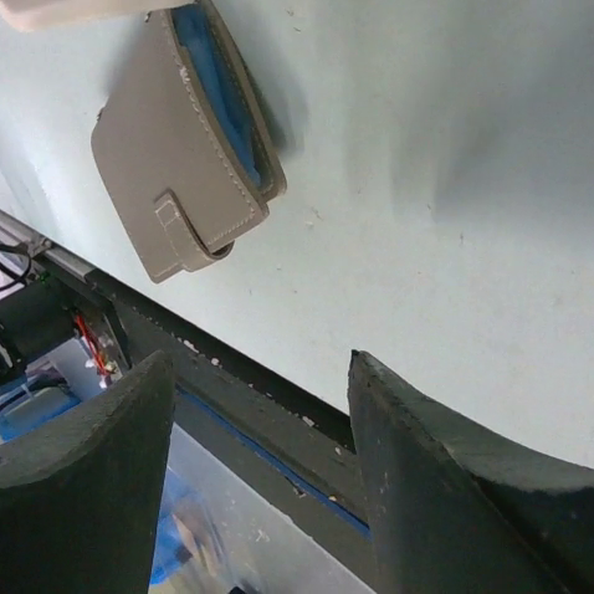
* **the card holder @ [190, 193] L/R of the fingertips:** left
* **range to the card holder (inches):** 7.4
